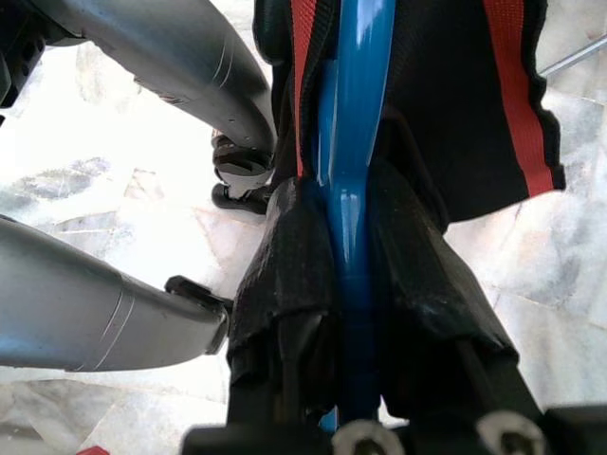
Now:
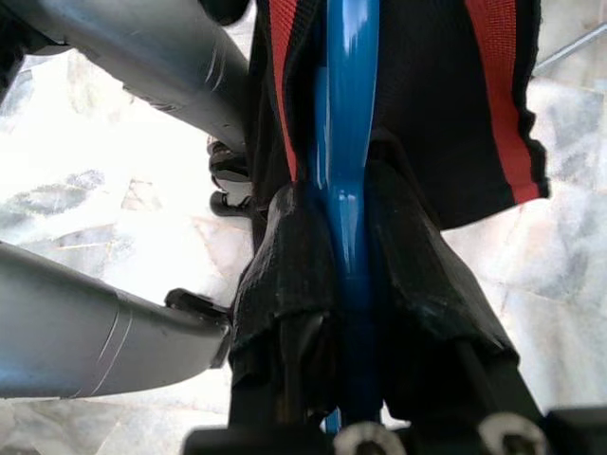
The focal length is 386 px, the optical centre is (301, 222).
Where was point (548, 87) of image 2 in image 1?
[551, 96]
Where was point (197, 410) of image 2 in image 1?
[191, 397]
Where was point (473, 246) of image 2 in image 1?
[468, 250]
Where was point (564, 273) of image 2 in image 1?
[556, 279]
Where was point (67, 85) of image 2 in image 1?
[76, 73]
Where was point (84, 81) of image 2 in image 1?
[93, 69]
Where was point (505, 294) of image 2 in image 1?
[497, 297]
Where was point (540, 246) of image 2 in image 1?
[533, 252]
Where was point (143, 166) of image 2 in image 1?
[148, 155]
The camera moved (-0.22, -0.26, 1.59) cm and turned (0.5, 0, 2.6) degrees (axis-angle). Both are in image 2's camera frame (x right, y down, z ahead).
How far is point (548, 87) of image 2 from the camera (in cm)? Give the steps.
Same point in image 1: (551, 96)
Lens distortion: small
Without the rotation = (551, 96) rotated by (-0.5, 0, -2.6) degrees = (544, 89)
Disparity in x = 544 - 548 = -4 px, too small to triangulate
Estimated depth ≈ 90.2 cm
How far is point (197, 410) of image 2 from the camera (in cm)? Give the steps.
Same point in image 1: (191, 397)
Lens distortion: small
Without the rotation = (191, 397) rotated by (-0.5, 0, -2.6) degrees = (199, 406)
Disparity in y = 406 - 410 = -4 px, too small to triangulate
Estimated depth ≈ 75.0 cm
